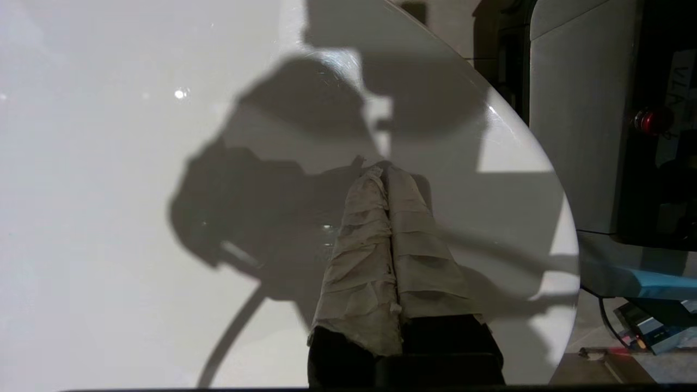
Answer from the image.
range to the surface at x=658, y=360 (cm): 76.4
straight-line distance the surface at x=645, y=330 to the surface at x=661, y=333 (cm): 2.9
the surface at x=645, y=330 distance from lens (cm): 70.7
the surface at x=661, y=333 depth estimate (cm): 70.3
